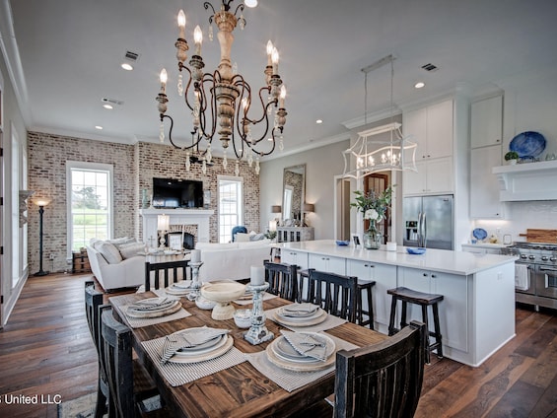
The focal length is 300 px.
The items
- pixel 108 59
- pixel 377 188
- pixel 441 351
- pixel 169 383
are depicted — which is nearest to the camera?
pixel 169 383

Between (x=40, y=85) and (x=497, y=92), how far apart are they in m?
7.03

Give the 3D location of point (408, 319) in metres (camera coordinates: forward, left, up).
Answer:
(2.90, -1.29, -1.10)

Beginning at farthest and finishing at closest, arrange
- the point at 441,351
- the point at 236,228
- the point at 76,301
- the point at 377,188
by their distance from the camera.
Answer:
the point at 236,228 > the point at 377,188 > the point at 76,301 > the point at 441,351

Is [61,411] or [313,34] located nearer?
[61,411]

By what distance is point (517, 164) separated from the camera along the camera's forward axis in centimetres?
412

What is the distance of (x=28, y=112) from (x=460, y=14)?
722cm

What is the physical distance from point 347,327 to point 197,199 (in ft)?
25.2

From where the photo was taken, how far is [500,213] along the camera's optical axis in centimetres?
443

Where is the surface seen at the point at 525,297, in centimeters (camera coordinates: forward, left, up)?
(390, -336, -120)

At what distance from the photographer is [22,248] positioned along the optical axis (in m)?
5.79

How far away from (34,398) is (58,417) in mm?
394

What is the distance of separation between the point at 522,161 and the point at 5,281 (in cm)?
711

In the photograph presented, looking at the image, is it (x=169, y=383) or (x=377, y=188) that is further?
(x=377, y=188)

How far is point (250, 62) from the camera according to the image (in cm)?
386

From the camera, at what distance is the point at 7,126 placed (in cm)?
423

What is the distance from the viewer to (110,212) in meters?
7.73

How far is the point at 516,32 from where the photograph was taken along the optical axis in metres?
3.09

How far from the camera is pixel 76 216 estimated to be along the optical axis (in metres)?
7.37

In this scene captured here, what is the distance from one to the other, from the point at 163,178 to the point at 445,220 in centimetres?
676

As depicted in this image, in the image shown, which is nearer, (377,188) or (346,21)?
(346,21)

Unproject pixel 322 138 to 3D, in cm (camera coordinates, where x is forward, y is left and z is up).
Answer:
(761, -115, 180)

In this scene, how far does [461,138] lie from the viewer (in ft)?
15.3
